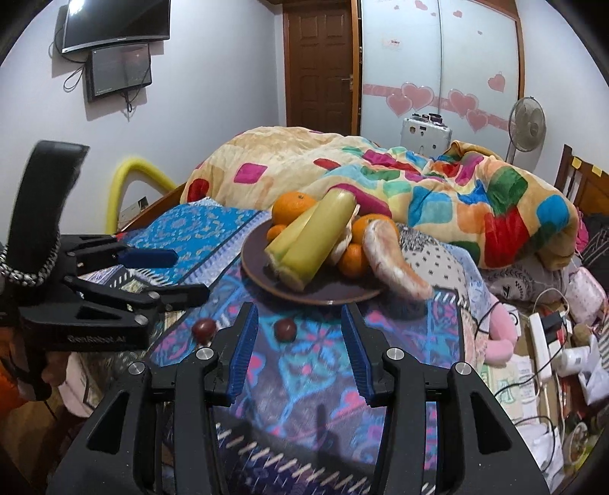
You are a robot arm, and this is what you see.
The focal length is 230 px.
Would you say pixel [297, 155] or pixel [385, 156] is farther from the camera?

pixel [385, 156]

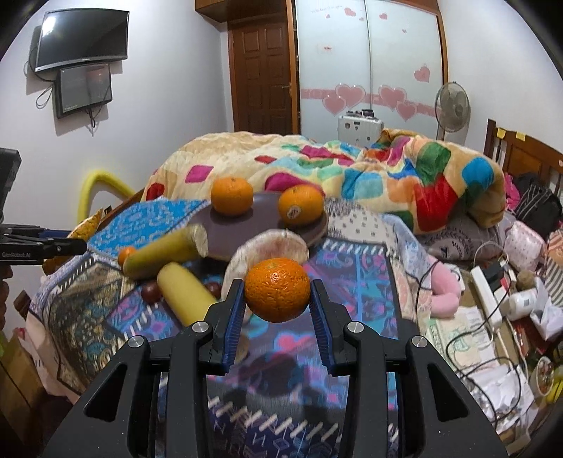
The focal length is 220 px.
Would you say pixel [120, 284] or pixel [252, 174] is farther from the camera?

pixel [252, 174]

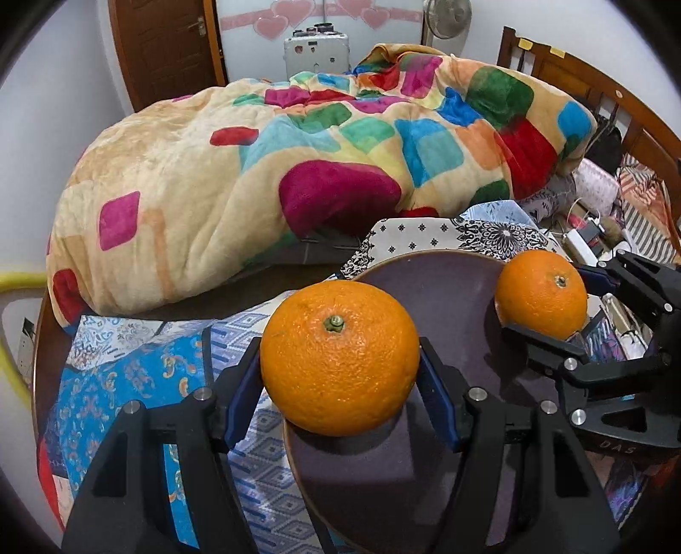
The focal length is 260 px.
Would you say pixel [504, 177] or pixel [519, 209] is farther from the camera?

pixel [504, 177]

